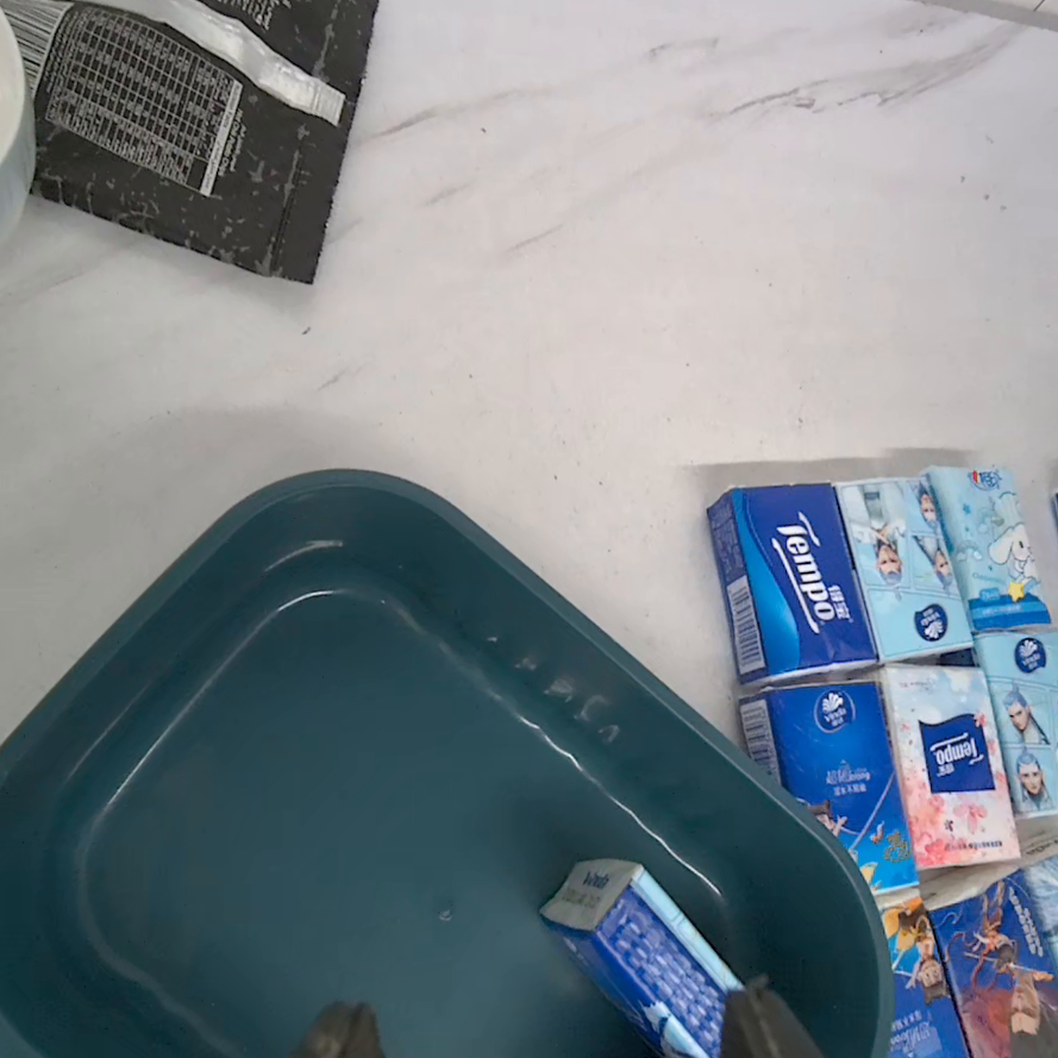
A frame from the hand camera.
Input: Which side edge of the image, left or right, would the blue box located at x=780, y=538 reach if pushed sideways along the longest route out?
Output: Left.
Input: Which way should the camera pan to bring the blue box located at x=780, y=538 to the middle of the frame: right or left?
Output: Right.
